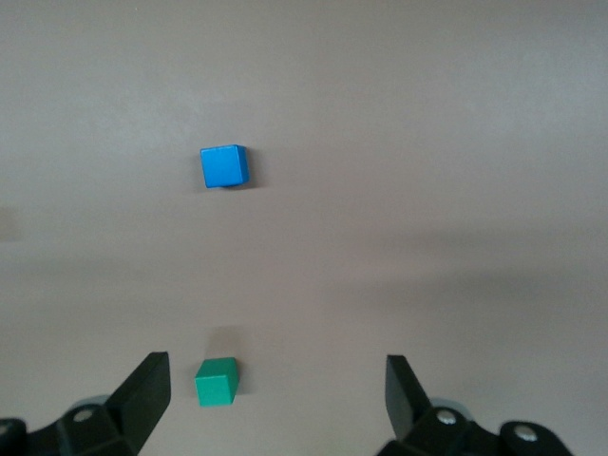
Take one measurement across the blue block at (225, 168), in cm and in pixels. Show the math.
Real size ≈ 4.9 cm
Opposite edges: (222, 146), (228, 185)
Size in the image = sqrt((228 - 222)^2 + (185 - 146)^2) = 39 px
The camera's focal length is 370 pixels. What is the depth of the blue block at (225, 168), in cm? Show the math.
Distance from the camera = focal length * real size / size in the image = 370 * 4.9 / 39 = 46.5 cm
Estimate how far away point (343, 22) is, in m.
0.47
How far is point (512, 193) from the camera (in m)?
0.52
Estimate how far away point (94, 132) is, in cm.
50.8
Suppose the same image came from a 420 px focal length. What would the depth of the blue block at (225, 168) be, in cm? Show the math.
Distance from the camera = focal length * real size / size in the image = 420 * 4.9 / 39 = 52.8 cm
